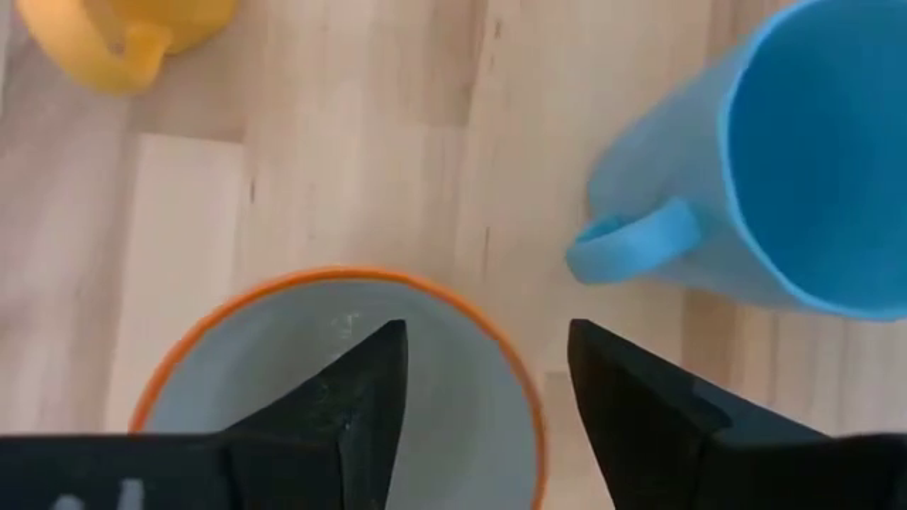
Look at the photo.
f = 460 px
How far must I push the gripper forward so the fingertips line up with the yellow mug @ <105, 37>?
3.6 centimetres ahead.
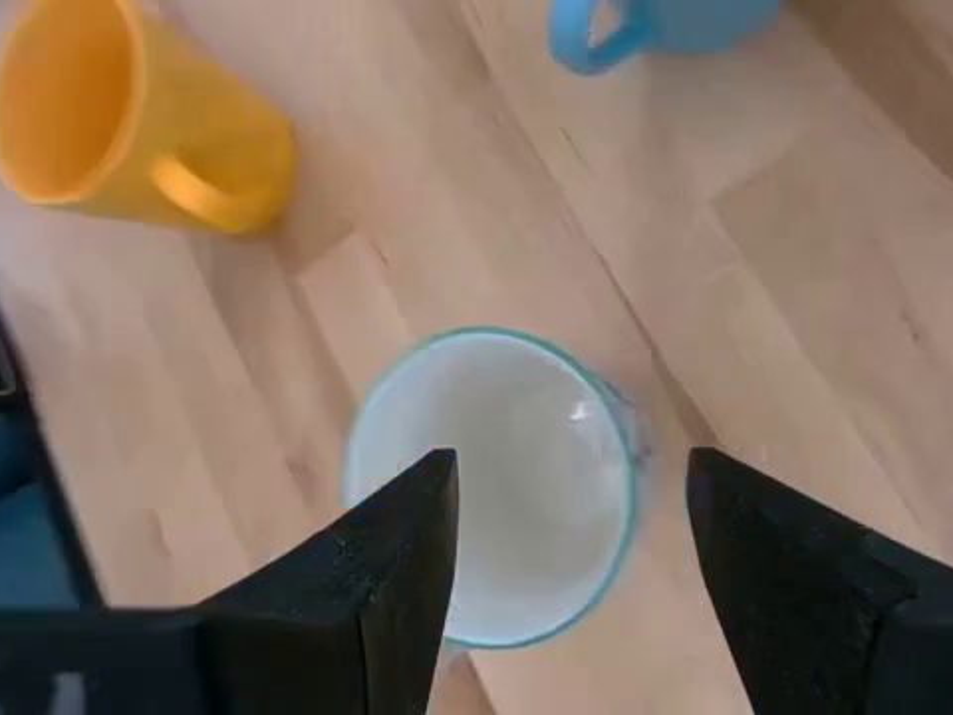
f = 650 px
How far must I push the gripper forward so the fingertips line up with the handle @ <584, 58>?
13.7 centimetres ahead.
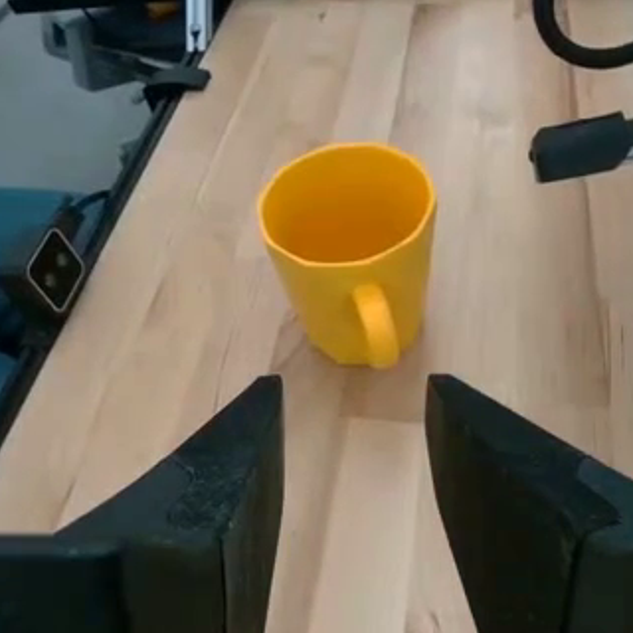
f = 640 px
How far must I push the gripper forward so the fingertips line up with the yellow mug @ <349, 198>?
26.1 centimetres ahead.
